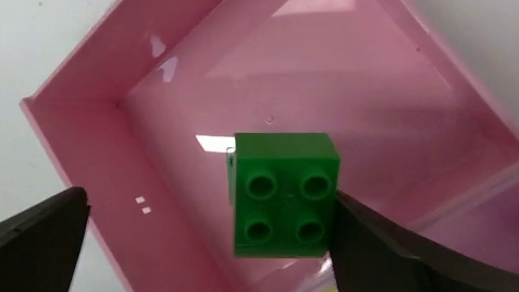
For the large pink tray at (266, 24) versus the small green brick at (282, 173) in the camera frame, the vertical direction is up.
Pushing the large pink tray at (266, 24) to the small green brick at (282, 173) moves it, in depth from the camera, closer
